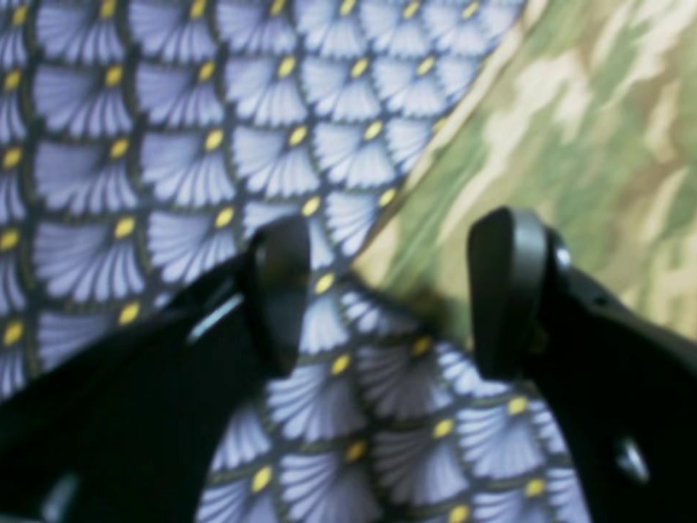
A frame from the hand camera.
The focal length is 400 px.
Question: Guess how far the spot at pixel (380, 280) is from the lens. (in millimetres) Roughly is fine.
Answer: 134

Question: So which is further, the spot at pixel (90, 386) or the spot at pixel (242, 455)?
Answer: spot at pixel (242, 455)

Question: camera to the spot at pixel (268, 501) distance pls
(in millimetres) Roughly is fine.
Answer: 117

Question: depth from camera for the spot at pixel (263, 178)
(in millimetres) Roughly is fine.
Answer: 143

